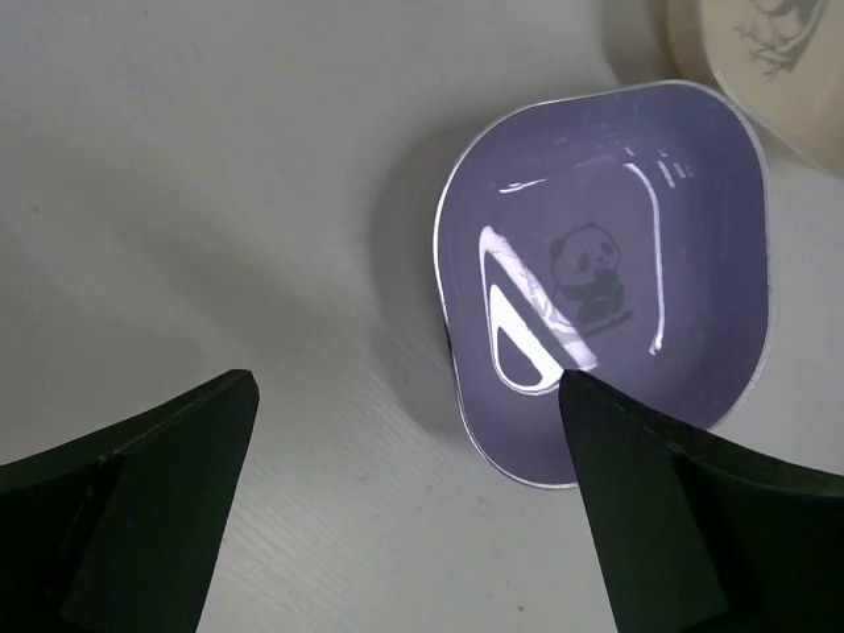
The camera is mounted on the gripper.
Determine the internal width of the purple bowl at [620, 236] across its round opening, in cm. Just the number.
14.9

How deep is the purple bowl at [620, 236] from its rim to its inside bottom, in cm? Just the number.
3.1

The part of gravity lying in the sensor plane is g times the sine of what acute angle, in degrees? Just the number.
19

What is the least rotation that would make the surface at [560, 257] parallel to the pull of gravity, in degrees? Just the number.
89

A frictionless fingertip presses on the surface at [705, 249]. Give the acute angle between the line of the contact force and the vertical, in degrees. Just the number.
49

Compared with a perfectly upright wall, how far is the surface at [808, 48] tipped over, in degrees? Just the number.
87

